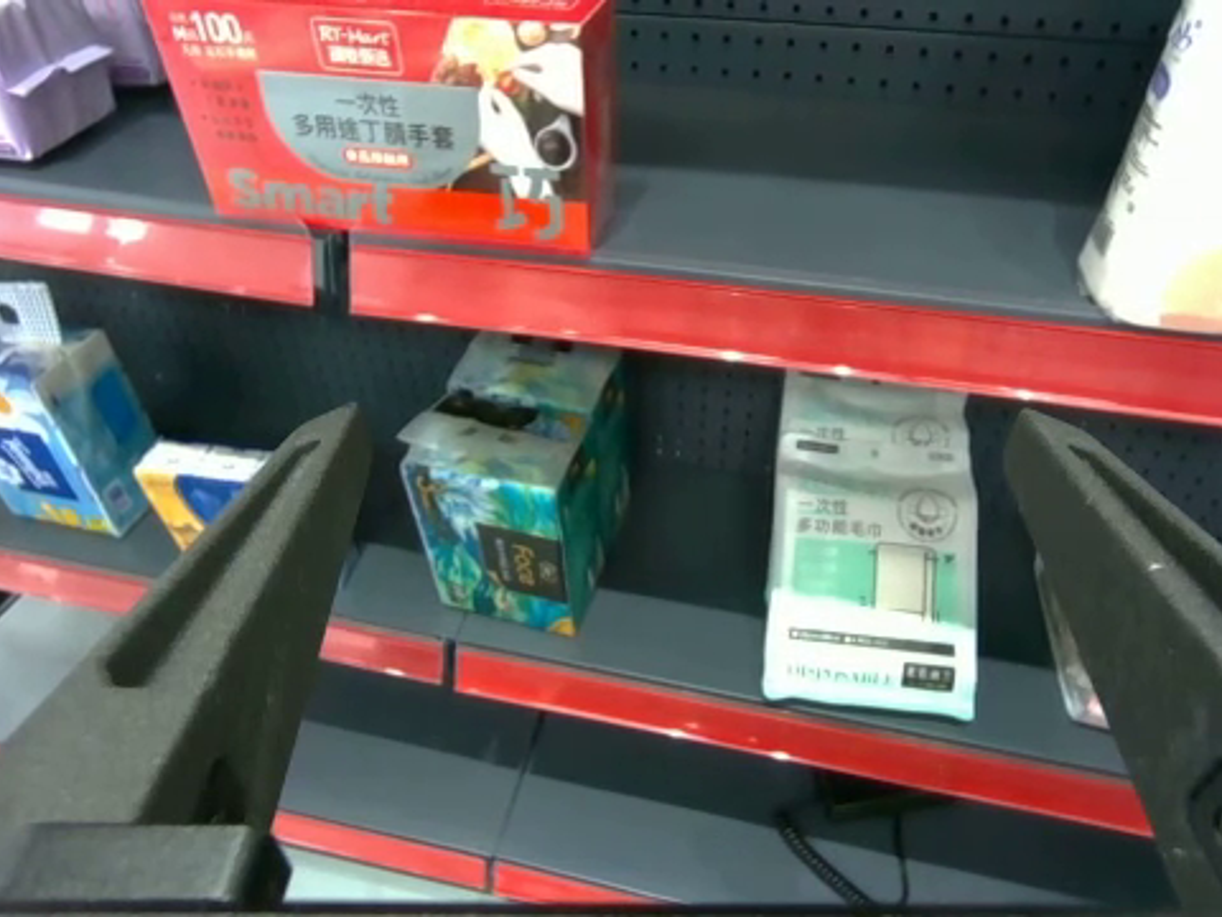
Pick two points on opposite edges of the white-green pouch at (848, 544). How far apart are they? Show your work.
True span ~ 16.4 cm
Edge pixels: (774, 540), (975, 553)
Span in the image = sqrt((975 - 774)**2 + (553 - 540)**2) = 201 px
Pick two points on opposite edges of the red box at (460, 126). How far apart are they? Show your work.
True span ~ 23.1 cm
Edge pixels: (187, 126), (609, 126)
Span in the image = 609 - 187 = 422 px
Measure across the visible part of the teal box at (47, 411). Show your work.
True span ~ 18.8 cm
Edge pixels: (0, 340), (126, 529)
Span in the image = sqrt((126 - 0)**2 + (529 - 340)**2) = 227 px
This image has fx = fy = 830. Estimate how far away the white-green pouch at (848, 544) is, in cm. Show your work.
Distance from the camera = focal length * true span / span in the image = 830 * 16.4 / 201 = 67.7 cm
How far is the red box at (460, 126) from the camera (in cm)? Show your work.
Distance from the camera = focal length * true span / span in the image = 830 * 23.1 / 422 = 45.4 cm
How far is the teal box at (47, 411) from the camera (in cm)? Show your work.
Distance from the camera = focal length * true span / span in the image = 830 * 18.8 / 227 = 68.7 cm
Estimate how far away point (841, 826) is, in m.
0.935
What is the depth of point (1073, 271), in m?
0.446
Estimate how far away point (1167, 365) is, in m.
0.408
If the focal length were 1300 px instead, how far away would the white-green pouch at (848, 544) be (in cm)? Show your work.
Distance from the camera = focal length * true span / span in the image = 1300 * 16.4 / 201 = 106.1 cm
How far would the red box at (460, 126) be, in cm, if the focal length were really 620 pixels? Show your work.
Distance from the camera = focal length * true span / span in the image = 620 * 23.1 / 422 = 33.9 cm
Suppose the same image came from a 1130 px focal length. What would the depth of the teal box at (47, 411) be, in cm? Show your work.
Distance from the camera = focal length * true span / span in the image = 1130 * 18.8 / 227 = 93.6 cm
